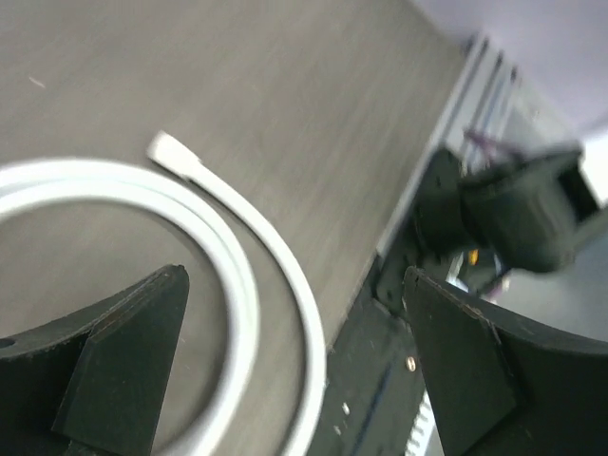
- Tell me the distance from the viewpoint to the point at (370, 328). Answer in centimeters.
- 32.8 cm
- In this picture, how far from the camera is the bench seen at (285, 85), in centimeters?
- 34.6 cm
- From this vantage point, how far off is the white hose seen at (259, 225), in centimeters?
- 29.9 cm
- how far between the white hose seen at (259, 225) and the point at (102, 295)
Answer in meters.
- 0.121 m
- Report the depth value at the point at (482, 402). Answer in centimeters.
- 8.9 cm
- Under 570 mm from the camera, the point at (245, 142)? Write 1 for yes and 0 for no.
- 1
